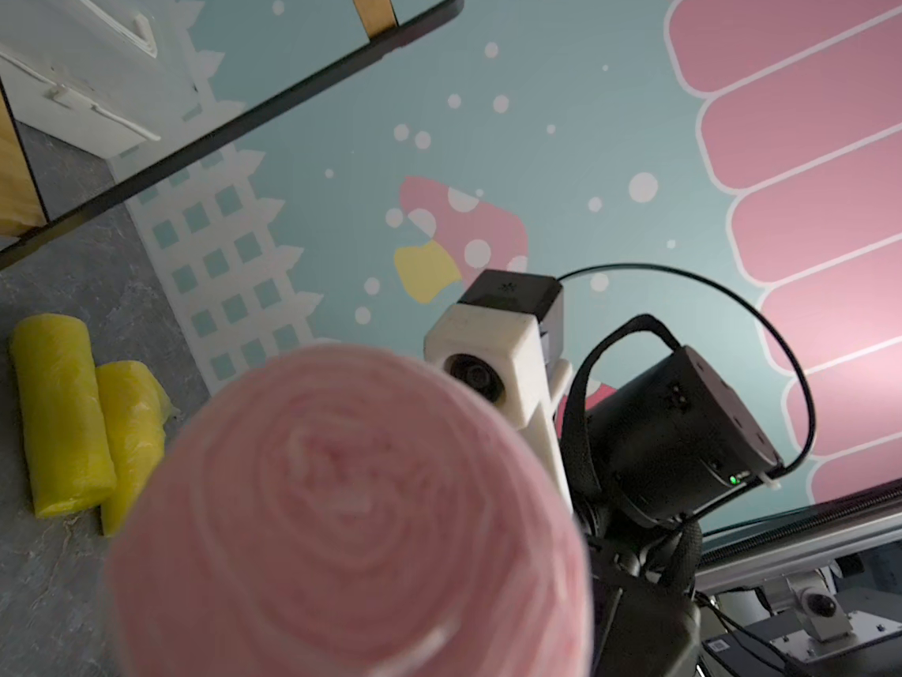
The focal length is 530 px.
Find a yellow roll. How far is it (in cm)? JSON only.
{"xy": [47, 347], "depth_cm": 37.8}
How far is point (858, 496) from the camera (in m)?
0.598
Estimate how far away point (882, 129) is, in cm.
54.1
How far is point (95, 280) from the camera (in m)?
0.505
